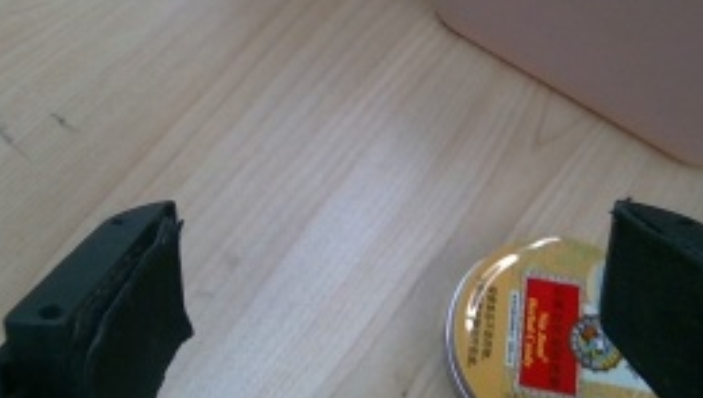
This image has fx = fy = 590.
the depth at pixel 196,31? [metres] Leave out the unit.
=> 0.272
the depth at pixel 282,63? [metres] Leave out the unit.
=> 0.265
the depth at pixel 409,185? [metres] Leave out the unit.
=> 0.241
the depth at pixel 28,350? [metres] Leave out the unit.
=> 0.064
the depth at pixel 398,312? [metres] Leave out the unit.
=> 0.220
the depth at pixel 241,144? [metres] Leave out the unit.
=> 0.248
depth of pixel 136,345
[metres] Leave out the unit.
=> 0.079
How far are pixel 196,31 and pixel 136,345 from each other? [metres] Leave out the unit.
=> 0.221
